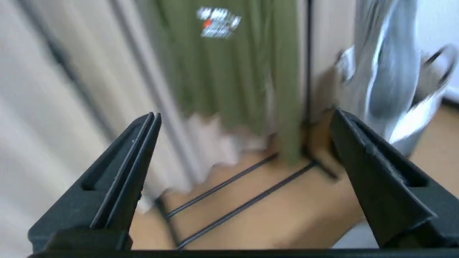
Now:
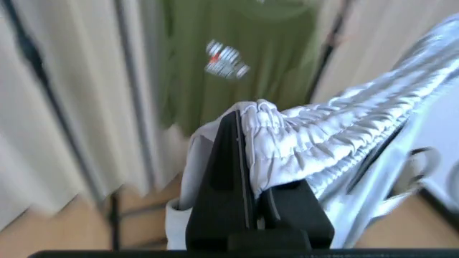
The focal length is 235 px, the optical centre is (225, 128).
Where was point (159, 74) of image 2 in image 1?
[165, 66]
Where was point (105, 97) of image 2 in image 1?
[124, 103]
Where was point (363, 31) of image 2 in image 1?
out of view
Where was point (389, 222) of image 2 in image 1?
[433, 146]
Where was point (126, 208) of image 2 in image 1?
[175, 206]
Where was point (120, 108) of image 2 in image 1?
[141, 108]
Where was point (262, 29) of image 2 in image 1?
out of view
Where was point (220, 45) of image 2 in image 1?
[209, 8]
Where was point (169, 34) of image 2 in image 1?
[163, 23]
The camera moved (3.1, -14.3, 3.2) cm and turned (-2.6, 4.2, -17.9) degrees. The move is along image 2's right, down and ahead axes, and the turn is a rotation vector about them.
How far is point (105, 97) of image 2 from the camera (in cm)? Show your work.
Same point in image 1: (124, 103)
Lens distortion: small
With the camera's turn undone = (124, 103) rotated by (2.6, -4.2, 17.9) degrees = (117, 57)
Parallax in y = 57 − 97 = -40 px
Pixels from centre = 57 − 128 = -71 px
Depth = (focal length × move down − pixels from centre × move ahead) ÷ parallax = (235 × (-14.3) − (-71) × 3.2) ÷ (-40) = (-3360.5 − (-227.2)) ÷ (-40) = -3133.3 ÷ (-40) = 78.3 cm
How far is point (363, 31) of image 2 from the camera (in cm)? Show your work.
Same point in image 1: out of view, so can't triangulate
Depth by eye ≈ 88.8 cm
